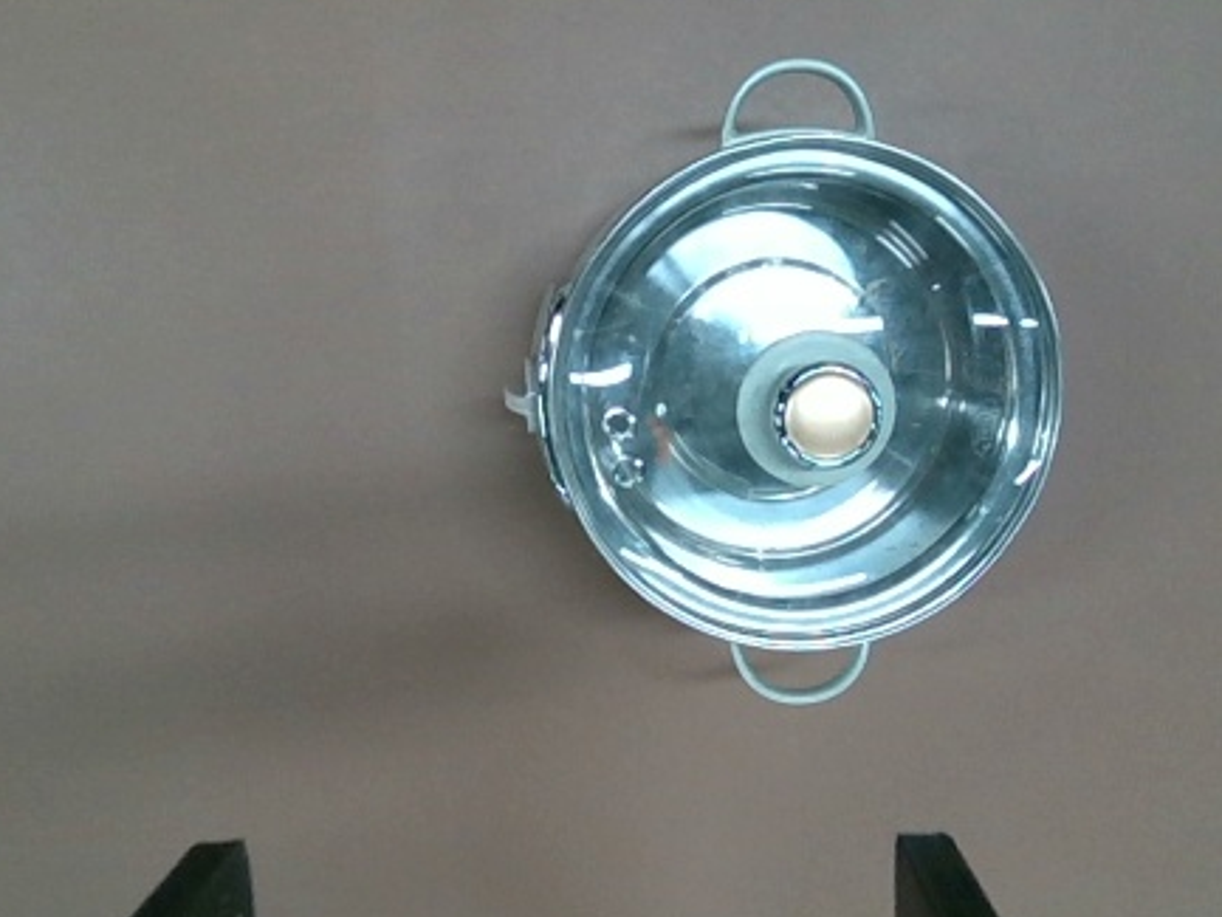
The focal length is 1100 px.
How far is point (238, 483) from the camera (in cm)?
63.5
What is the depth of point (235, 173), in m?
0.607
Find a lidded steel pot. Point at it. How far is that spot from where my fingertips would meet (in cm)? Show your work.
Where the fingertips would meet: pixel (575, 856), depth ≈ 16.4 cm
Lidded steel pot: pixel (808, 413), depth ≈ 45.7 cm
Ahead = object depth − fingertip depth = 45.7 − 16.4 = 29.3 cm
Right of the fingertips ≈ 7.8 cm
Down from the fingertips ≈ -7.9 cm
Straight-line distance = √(ahead² + right² + down²) = √(29.3² + 7.8² + (-7.9)²) = 31.3 cm
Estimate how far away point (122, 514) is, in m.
0.635
